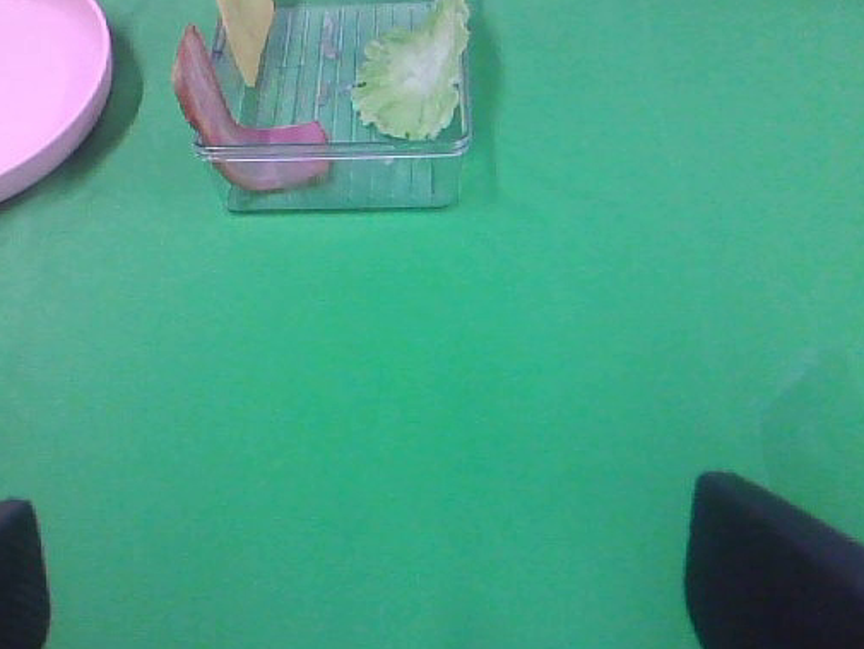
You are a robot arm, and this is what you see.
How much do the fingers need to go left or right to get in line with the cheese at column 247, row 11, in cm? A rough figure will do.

left 5

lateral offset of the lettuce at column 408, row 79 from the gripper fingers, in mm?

right 40

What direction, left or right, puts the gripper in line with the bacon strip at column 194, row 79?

left

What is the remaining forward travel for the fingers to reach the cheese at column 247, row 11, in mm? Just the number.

427

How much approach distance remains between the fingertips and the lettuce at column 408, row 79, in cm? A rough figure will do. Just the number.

40

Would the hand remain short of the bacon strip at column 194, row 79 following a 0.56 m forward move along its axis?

No.

